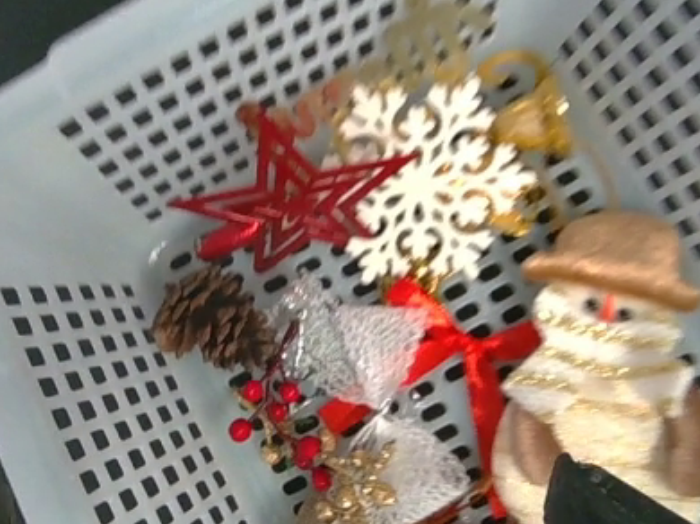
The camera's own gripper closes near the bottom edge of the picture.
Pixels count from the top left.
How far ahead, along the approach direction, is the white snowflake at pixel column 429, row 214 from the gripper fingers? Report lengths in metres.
0.187 m or so.
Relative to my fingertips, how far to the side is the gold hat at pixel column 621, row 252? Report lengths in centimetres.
12.7 cm to the right to line up with the gold hat at pixel column 621, row 252.
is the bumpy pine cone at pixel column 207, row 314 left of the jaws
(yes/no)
yes
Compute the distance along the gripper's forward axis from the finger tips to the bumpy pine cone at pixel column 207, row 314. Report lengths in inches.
6.3 in in the pointing direction.
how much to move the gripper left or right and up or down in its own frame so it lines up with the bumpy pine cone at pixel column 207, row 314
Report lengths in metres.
To line the gripper up with the bumpy pine cone at pixel column 207, row 314 in its own frame, it should move 0.030 m to the left and 0.065 m down.
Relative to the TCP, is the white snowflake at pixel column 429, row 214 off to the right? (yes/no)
yes
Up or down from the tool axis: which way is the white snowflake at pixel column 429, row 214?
To aim directly at the white snowflake at pixel column 429, row 214, the end effector must shift, in its own frame, down.
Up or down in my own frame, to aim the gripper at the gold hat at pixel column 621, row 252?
In the gripper's frame, pointing straight at the gold hat at pixel column 621, row 252 requires the gripper to move down.
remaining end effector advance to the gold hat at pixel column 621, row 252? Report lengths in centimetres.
Looks like 17.1 cm.
